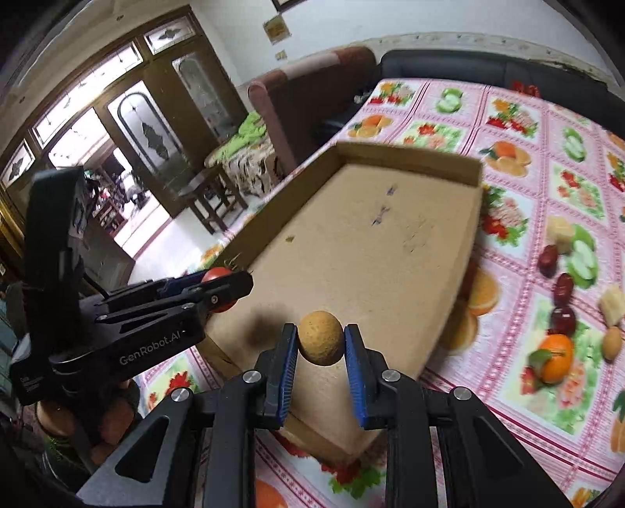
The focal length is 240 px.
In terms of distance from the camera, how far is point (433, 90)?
1.080 feet

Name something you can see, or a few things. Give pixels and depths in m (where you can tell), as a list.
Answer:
- round tan fruit (320, 343): 0.110 m
- small tan fruit (611, 340)

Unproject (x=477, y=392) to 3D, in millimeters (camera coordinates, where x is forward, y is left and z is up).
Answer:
(121, -108, -84)

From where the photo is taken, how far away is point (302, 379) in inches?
6.56

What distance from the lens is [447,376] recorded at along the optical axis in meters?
0.14

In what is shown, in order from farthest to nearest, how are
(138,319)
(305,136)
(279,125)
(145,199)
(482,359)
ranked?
1. (145,199)
2. (305,136)
3. (279,125)
4. (482,359)
5. (138,319)

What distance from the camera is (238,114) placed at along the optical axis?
261.0cm

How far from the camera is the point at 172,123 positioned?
2.04 m

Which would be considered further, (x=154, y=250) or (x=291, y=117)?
(x=154, y=250)

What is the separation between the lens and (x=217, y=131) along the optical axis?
8.374 feet

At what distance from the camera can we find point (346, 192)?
28.4 centimetres

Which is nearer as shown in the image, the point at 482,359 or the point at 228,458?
the point at 228,458

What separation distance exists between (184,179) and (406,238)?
3.10m

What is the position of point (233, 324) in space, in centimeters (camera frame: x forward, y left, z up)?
(21.9, 8.4, -5.4)

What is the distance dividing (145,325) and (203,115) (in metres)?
3.25

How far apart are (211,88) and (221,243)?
3146 millimetres

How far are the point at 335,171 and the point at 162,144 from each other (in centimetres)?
287.8

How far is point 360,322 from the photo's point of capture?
179mm
